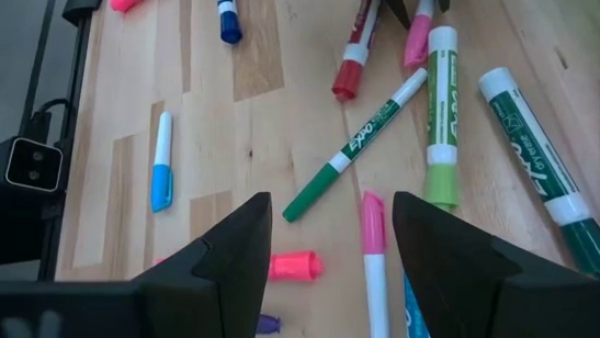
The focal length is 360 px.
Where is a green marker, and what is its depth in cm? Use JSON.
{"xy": [323, 180], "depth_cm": 23.3}
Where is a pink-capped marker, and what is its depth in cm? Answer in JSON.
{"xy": [374, 206], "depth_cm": 21.6}
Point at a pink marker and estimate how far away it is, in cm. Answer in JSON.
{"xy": [415, 48], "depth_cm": 23.8}
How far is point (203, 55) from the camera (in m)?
0.325
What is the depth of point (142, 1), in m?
0.389
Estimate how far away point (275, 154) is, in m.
0.263
